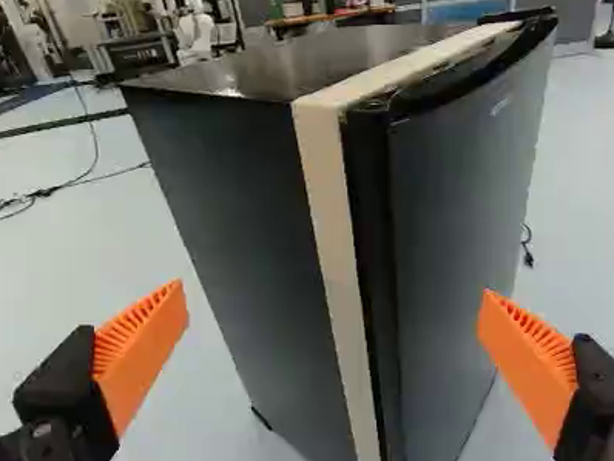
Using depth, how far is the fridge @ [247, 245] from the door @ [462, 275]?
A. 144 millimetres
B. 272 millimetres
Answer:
B.
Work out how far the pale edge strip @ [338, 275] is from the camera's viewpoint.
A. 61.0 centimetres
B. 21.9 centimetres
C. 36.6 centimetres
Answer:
C.
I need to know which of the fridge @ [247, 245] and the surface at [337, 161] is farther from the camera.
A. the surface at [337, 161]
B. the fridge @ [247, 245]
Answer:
B.
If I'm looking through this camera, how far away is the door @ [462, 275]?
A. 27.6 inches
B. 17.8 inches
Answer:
B.
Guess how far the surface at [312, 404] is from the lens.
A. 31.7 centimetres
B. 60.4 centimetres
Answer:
B.
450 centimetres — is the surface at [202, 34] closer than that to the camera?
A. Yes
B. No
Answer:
A.
